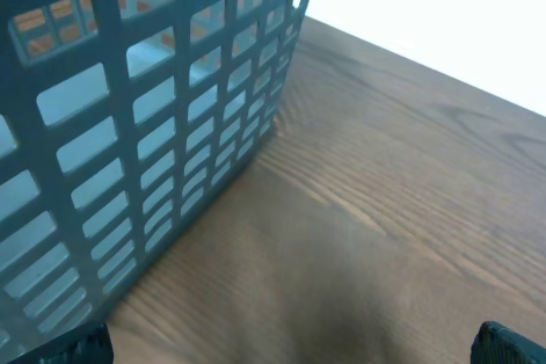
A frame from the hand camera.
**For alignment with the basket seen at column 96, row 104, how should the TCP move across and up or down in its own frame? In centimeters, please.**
6.7 centimetres left / 4.7 centimetres up

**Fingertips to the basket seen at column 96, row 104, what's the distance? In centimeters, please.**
Around 10.4 centimetres

